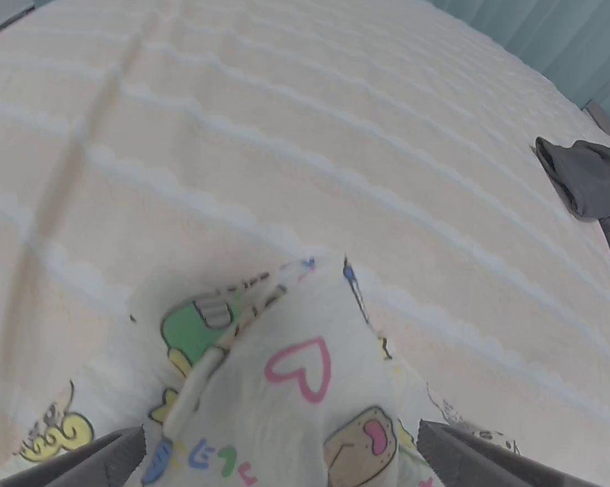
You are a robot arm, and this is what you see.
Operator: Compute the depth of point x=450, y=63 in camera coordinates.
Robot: 0.455 m
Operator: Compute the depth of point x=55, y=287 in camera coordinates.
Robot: 0.123 m
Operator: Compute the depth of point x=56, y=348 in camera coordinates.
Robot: 0.108 m
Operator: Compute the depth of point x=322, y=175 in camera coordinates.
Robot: 0.214 m
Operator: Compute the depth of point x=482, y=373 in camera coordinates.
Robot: 0.171 m
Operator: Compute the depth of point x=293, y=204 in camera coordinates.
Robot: 0.193 m
